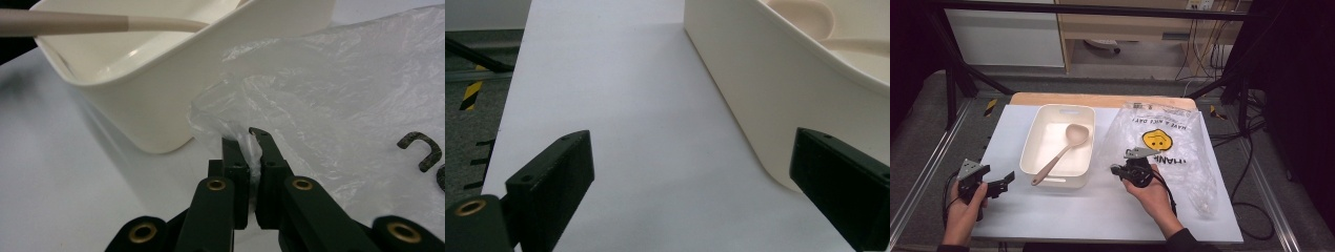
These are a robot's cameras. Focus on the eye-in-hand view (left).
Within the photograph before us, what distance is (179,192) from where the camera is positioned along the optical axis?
0.579 feet

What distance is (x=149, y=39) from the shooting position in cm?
31.6

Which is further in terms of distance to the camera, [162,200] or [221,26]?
[162,200]

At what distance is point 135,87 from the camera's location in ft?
0.428

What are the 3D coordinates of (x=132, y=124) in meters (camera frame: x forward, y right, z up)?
(0.156, -0.062, 0.001)

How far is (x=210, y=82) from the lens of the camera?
0.167 meters

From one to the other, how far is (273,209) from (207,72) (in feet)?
0.349

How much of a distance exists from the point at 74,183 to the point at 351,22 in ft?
1.083

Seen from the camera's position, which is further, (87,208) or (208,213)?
(87,208)

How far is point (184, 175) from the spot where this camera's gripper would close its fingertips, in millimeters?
89

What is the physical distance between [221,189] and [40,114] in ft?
0.974

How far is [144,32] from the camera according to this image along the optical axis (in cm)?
30.9

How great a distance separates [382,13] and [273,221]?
293 mm

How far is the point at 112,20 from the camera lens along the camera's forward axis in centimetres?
19.4

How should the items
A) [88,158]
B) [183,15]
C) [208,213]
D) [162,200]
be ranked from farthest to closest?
[183,15], [88,158], [162,200], [208,213]

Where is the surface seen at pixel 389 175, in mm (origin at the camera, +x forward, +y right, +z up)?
(148, 110, -33)

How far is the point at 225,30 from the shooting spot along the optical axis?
0.474 feet

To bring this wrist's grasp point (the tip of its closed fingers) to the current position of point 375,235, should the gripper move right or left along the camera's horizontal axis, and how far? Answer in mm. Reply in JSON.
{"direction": "right", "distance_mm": 27}

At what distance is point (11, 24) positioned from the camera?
0.162m

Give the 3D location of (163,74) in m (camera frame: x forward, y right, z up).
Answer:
(0.135, -0.034, 0.031)

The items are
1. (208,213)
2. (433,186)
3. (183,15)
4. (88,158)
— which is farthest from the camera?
(183,15)

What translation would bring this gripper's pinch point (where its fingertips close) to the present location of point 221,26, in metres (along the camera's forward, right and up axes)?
(0.027, -0.010, 0.067)

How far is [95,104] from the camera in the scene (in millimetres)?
142

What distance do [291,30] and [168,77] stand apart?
12.0 cm

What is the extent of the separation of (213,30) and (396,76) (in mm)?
169

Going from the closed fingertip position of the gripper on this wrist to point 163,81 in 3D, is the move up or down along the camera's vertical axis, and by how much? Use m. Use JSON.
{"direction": "up", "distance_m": 0.034}
